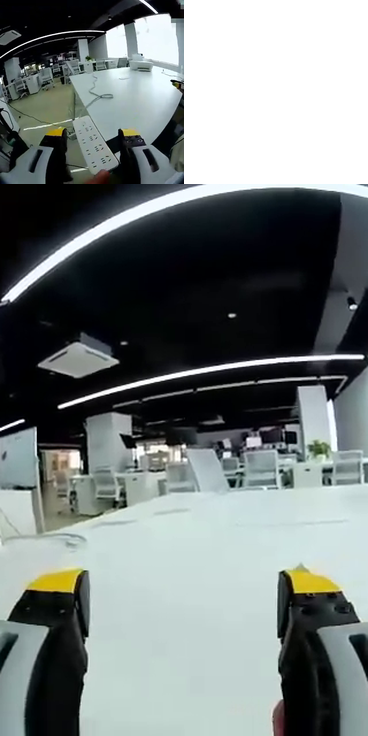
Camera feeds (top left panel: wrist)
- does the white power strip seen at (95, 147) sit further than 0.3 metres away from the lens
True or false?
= false
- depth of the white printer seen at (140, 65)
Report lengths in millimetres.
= 1130
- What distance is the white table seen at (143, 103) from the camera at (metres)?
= 0.355
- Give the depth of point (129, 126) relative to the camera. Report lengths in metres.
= 0.249
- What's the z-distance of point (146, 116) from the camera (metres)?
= 0.271
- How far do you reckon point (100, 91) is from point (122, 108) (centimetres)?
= 24.1
